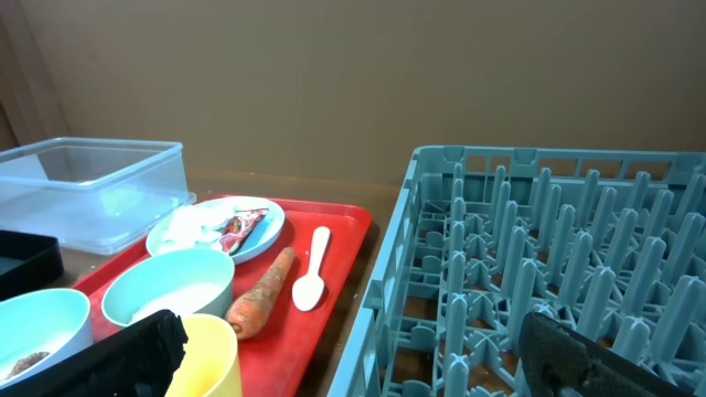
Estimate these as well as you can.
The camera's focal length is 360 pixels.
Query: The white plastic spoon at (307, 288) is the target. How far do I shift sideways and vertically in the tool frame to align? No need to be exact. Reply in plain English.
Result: The alignment correction needed for the white plastic spoon at (307, 288) in the end effector's frame is 5cm to the left and 18cm down.
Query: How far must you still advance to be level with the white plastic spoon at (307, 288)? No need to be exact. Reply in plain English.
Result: The white plastic spoon at (307, 288) lies ahead of the gripper tips, along the gripper axis, by 24cm.
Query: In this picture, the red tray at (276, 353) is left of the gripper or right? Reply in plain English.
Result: For alignment with the red tray at (276, 353), the direction of travel is left.
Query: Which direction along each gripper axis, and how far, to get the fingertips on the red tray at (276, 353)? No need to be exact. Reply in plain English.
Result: In the end effector's own frame, reaching the red tray at (276, 353) takes a move of 7cm to the left, 19cm down and 16cm forward.
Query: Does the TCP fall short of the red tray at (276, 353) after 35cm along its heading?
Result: no
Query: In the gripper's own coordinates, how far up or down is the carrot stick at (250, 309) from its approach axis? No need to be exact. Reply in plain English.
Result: The gripper's vertical error to the carrot stick at (250, 309), expressed in its own frame, is 16cm down.
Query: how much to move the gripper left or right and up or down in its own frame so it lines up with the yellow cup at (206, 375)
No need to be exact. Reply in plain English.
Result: The in-plane displacement from the gripper axis to the yellow cup at (206, 375) amounts to 10cm to the left and 15cm down.
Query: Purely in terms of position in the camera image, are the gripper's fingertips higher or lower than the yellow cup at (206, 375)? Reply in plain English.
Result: The gripper's fingertips are higher in the camera image.
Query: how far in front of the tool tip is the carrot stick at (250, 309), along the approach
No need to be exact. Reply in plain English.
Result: The axial distance from the jaws to the carrot stick at (250, 309) is 18cm.
